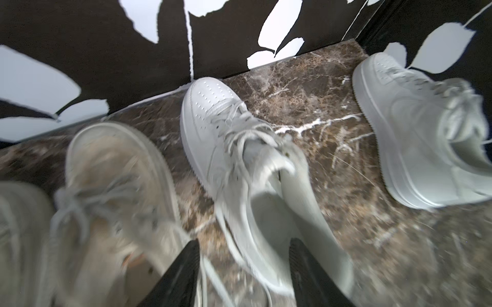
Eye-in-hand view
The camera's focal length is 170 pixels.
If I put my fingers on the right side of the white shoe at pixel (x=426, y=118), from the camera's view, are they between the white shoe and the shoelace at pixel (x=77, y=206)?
no
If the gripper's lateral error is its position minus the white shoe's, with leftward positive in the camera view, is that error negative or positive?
positive
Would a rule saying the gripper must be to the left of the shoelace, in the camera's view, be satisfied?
no
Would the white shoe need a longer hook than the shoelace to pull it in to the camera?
yes
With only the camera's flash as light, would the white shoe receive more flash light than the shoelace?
no
